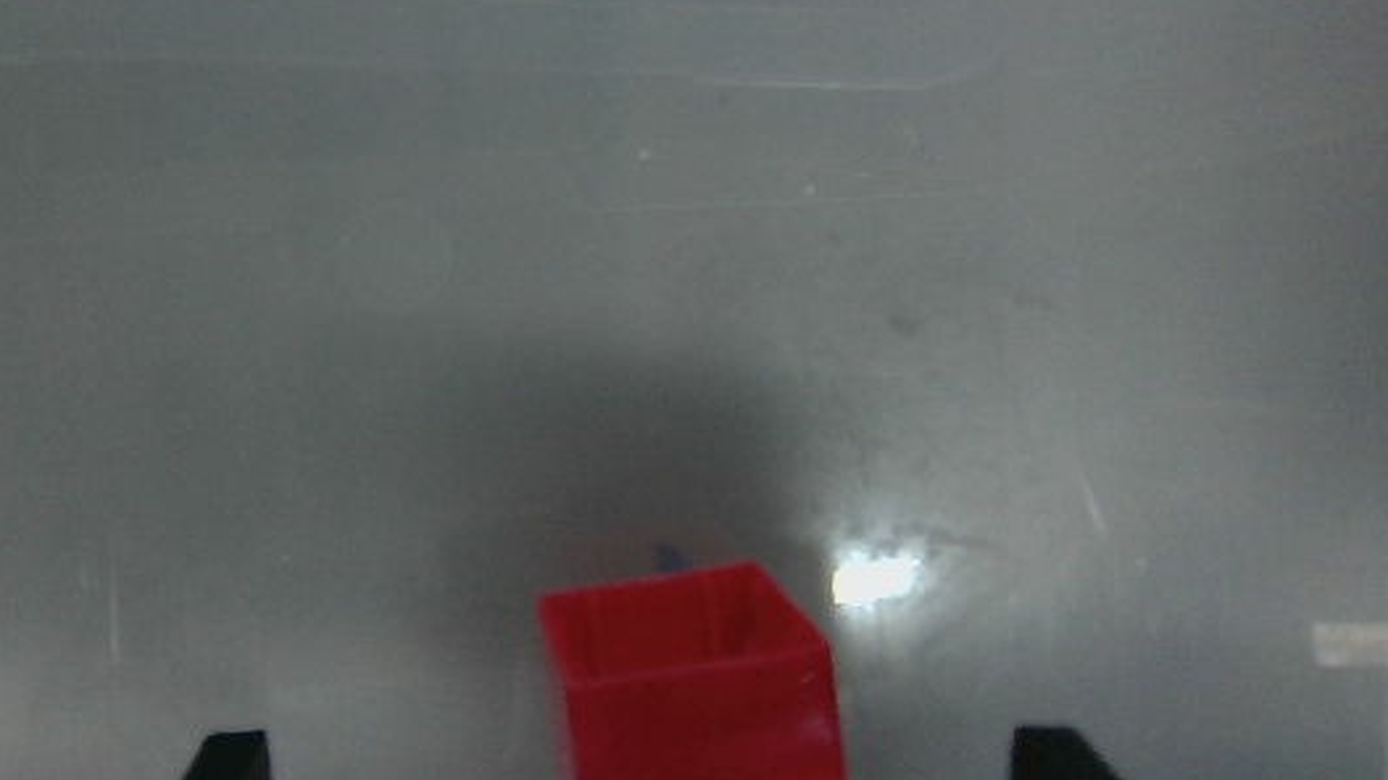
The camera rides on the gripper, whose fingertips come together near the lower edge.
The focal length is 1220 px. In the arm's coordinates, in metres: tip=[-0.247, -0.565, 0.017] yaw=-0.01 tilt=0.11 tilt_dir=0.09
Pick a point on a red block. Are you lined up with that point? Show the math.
Red block: pixel (701, 765)
Where the gripper would land: (646, 745)
Offset right in the image ≈ 0.002 m
Offset up in the image ≈ 0.009 m
Image right, in the arm's axes = (cos(yaw), sin(yaw)) = (cos(-0.01), sin(-0.01)) = (1.000, -0.010)
Image up, in the arm's axes = (-sin(yaw), cos(yaw)) = (0.010, 1.000)
Move = offset right × image right + offset up × image up = 0.002 × (1.000, -0.010) + 0.009 × (0.010, 1.000) = (0.002, 0.009) m
New position = tip + move = (-0.247, -0.565) + (0.002, 0.009) = (-0.245, -0.556) m
Distance to move = √(0.002² + 0.009²) = 0.009 m
Lined up (within 0.02 m)? 0.009 < 0.02, so yes
